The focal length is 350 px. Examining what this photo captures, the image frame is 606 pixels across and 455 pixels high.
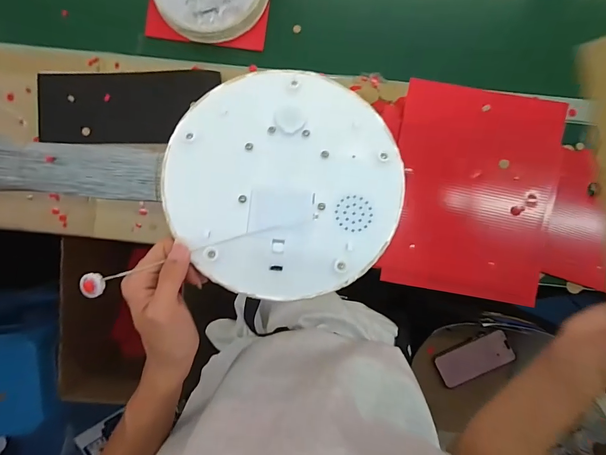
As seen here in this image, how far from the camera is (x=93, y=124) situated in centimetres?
62.0

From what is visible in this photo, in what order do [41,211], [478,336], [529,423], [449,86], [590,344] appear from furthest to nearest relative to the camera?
[478,336], [41,211], [449,86], [529,423], [590,344]

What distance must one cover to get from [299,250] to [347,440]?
5.94 inches

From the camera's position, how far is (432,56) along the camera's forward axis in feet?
2.313

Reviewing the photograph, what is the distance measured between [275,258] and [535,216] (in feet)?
1.335

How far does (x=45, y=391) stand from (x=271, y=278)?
1062 mm

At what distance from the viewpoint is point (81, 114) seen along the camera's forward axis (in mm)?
619

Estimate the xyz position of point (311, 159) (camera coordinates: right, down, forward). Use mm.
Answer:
(8, -62, 318)

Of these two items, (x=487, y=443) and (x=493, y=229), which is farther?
(x=493, y=229)

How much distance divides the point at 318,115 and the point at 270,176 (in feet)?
0.243

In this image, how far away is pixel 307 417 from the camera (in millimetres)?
278

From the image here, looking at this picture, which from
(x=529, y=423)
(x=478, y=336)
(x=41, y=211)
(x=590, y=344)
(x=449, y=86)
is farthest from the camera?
(x=478, y=336)

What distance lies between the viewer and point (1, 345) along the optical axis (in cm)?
100.5

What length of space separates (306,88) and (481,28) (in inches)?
20.84

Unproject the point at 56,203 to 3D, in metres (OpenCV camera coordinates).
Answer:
(-0.462, -0.045, 0.637)

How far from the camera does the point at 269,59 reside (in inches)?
29.37

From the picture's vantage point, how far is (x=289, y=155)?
0.318 metres

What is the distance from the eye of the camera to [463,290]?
546 mm

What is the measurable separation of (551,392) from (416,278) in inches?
10.97

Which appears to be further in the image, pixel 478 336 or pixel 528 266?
pixel 478 336

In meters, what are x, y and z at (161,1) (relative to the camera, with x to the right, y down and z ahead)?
(-0.246, -0.393, 0.597)

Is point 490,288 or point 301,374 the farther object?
point 490,288

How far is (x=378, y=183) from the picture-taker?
32.0 cm
